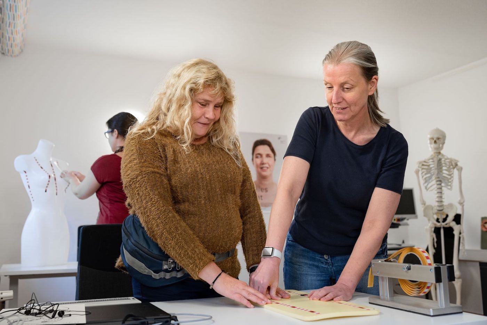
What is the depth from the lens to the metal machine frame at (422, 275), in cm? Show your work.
Opposite edges: (368, 299), (461, 307)
Actual size parallel to the image plane ~ 24.2 cm
Size in the image = sqrt((461 - 368)**2 + (307 - 299)**2) = 93 px
Focal length ~ 440 px
Depth = focal length * actual size / size in the image = 440 * 24.2 / 93 = 114.5 cm
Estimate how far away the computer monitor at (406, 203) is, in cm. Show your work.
Opposite edges: (406, 188), (406, 218)
Actual size parallel to the image plane ~ 37.9 cm
Size in the image = 218 - 188 = 30 px
Depth = focal length * actual size / size in the image = 440 * 37.9 / 30 = 555.9 cm
